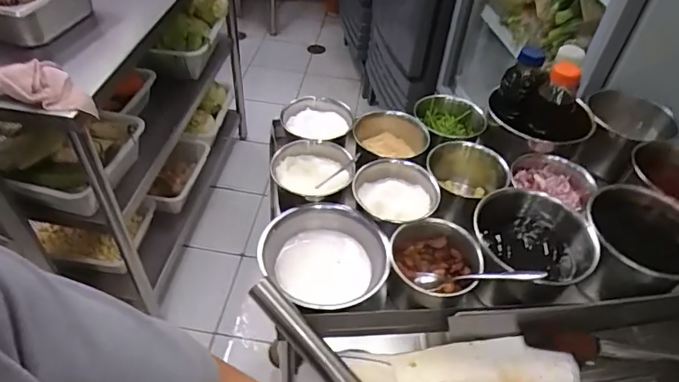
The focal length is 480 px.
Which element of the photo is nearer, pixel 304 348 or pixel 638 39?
pixel 304 348

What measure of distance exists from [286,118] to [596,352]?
0.55 metres

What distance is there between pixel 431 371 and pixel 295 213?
27.2 cm

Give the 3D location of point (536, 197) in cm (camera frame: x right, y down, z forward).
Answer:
(26.9, 0.9, 66.7)

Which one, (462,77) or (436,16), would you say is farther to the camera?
(462,77)

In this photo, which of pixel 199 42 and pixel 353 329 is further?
pixel 199 42

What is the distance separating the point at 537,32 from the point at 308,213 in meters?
0.69

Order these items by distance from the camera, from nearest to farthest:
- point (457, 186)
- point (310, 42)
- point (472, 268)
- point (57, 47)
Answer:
point (472, 268)
point (457, 186)
point (57, 47)
point (310, 42)

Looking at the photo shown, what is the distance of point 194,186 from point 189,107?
0.28 metres

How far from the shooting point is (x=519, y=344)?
62.0 cm

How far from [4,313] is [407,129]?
2.189 feet

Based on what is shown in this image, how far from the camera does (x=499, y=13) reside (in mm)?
1285

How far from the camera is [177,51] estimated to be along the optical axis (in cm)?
140.3

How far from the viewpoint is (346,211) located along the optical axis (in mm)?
685

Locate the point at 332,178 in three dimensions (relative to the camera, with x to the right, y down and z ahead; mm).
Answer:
(-10, -19, 719)

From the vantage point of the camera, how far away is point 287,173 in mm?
727

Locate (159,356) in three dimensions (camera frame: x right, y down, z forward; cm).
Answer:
(-10.7, 9.8, 28.5)

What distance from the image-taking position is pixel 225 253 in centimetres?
163.6

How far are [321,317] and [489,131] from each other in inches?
16.77

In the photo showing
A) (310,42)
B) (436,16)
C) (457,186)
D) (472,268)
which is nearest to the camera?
(472,268)

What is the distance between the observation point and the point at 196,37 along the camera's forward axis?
1.52 metres

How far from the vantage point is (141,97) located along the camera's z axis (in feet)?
4.31

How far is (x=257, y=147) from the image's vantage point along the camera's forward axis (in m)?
1.95
